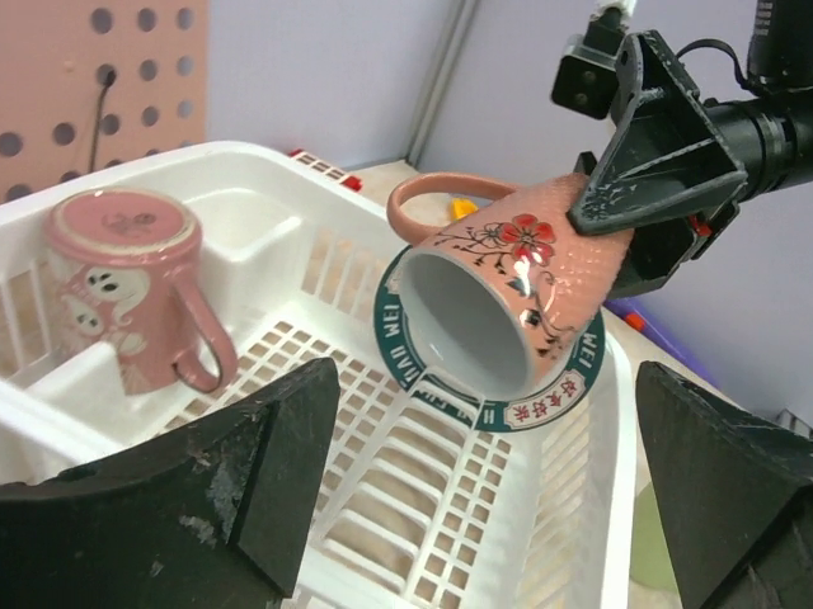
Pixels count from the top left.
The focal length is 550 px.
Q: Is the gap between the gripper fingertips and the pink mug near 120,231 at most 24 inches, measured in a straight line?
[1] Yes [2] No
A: [1] Yes
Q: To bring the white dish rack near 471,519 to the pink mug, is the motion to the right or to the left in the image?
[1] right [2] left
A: [2] left
